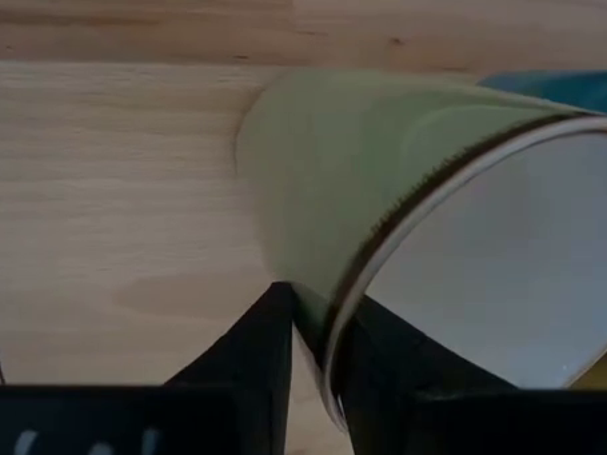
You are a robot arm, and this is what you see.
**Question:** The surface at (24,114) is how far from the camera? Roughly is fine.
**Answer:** ~15 centimetres

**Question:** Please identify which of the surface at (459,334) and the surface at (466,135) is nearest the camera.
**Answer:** the surface at (466,135)

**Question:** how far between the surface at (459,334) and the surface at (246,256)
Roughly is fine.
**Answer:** ~11 centimetres

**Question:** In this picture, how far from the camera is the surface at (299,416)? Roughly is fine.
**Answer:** ~35 centimetres

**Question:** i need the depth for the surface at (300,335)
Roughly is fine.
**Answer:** ~10 centimetres

